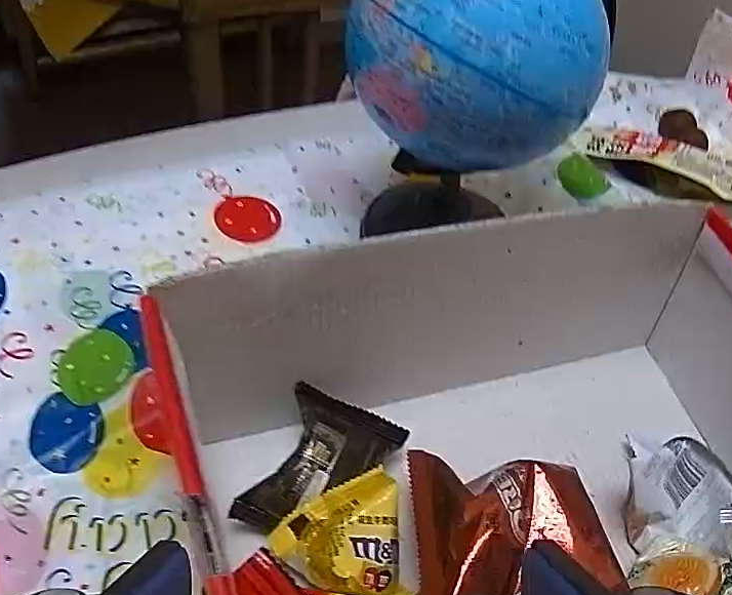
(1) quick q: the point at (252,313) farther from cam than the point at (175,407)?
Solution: Yes.
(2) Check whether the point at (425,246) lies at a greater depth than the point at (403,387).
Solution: No.
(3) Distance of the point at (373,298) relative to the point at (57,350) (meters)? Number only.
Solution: 0.184
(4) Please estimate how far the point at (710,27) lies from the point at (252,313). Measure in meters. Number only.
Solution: 0.508
